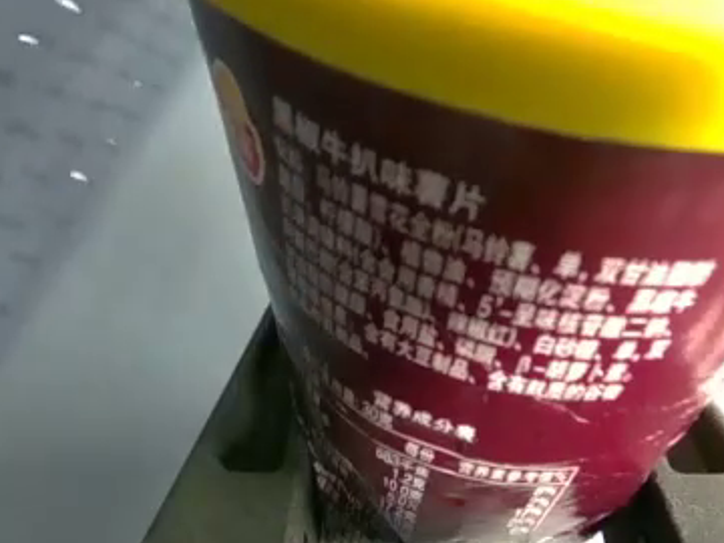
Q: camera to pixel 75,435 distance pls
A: Depth: 25 centimeters.
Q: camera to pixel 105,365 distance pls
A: Depth: 27 centimeters.
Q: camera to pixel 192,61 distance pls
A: Depth: 41 centimeters.
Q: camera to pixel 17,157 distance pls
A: Depth: 27 centimeters.
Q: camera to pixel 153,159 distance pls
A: Depth: 35 centimeters.
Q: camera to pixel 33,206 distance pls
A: Depth: 29 centimeters.
